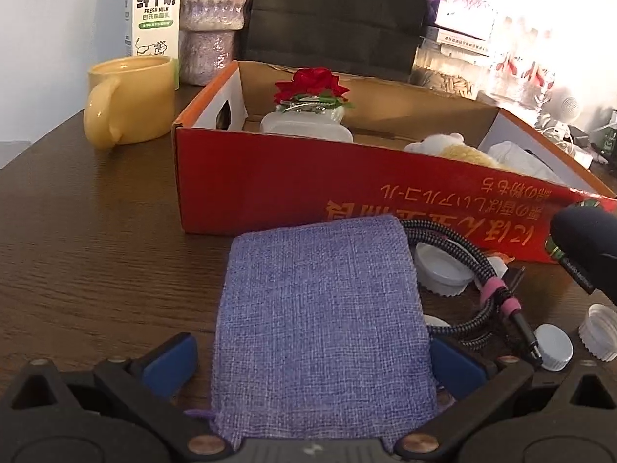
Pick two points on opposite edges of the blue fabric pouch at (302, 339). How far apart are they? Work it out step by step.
True size ≈ 9.5 cm
Edges: (214, 349), (426, 327)
Size in pixels = √((426 − 214)² + (349 − 327)²) = 213 px
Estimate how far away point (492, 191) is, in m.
0.210
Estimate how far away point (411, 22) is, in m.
0.457
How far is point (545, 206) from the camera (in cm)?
21.8
